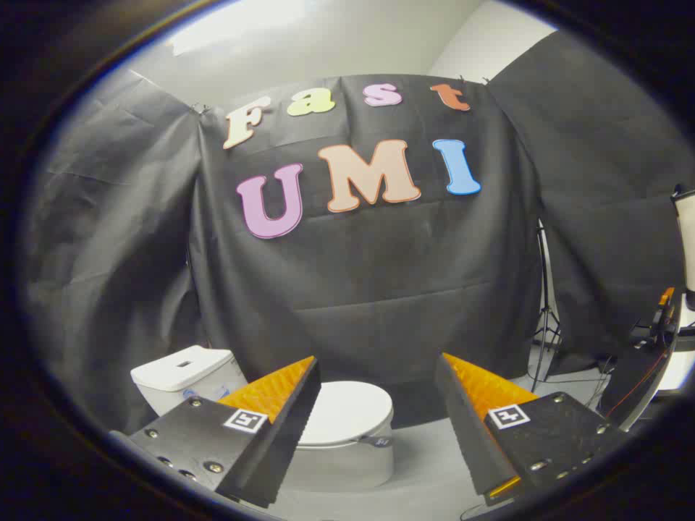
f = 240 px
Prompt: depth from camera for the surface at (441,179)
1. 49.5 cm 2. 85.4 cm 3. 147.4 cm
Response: 2

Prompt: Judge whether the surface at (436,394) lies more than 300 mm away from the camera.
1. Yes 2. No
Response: 1

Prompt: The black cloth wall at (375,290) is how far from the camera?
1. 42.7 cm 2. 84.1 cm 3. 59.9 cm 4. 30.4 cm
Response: 2

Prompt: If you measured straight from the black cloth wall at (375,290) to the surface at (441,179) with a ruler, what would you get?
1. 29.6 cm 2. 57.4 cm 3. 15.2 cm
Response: 2

